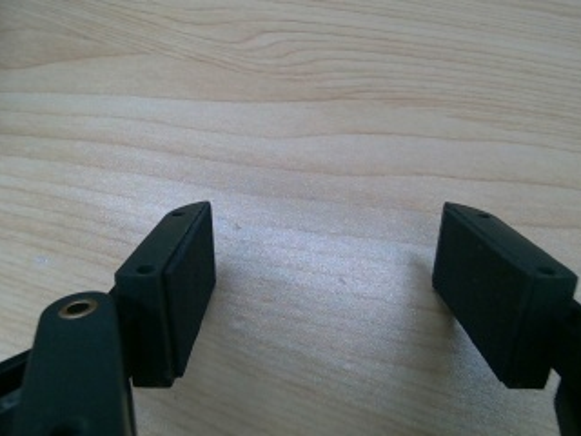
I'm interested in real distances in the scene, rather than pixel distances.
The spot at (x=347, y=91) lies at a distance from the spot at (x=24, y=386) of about 0.128 meters.
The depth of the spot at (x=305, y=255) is 0.114 meters.
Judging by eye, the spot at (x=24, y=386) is 0.049 meters from the camera.
